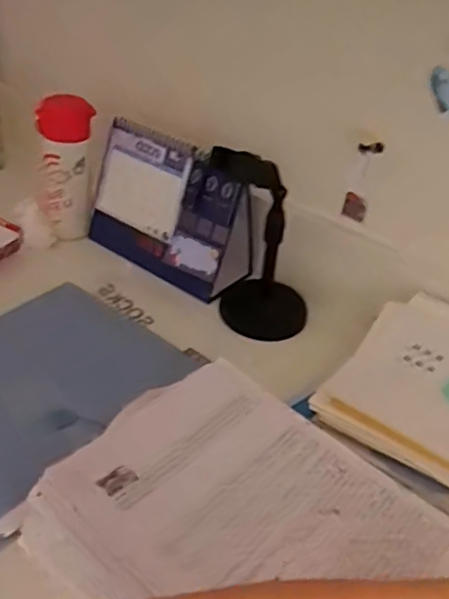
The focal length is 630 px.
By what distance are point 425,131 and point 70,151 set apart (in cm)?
44.6

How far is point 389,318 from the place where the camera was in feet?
2.27

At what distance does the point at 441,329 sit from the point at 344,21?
487mm

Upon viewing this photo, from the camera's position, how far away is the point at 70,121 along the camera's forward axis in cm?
81.0

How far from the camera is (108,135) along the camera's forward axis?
0.83 m

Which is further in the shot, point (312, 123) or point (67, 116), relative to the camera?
point (312, 123)

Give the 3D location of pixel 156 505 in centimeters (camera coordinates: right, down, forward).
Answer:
(-5.1, 15.4, 47.9)

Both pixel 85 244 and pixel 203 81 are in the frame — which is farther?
pixel 203 81

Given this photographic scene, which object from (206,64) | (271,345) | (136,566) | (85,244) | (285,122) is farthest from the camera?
(285,122)

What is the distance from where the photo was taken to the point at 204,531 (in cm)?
46.6

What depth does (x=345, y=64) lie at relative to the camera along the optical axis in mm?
1003

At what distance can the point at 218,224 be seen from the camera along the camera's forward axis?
769 mm

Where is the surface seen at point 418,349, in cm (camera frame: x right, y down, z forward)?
(20.2, 5.1, 65.9)

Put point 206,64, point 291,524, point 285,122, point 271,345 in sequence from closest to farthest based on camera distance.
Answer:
point 291,524 < point 271,345 < point 206,64 < point 285,122

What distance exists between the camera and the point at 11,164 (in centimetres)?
100.3

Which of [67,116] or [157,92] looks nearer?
[67,116]

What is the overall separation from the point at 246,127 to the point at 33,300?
59.8 cm

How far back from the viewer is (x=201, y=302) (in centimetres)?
80.4

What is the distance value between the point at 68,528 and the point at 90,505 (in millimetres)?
23

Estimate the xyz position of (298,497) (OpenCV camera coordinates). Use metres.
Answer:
(0.058, 0.155, 0.503)

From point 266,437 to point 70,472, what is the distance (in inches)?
6.51

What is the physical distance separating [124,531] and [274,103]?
88.1cm

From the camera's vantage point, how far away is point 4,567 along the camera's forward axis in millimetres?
498
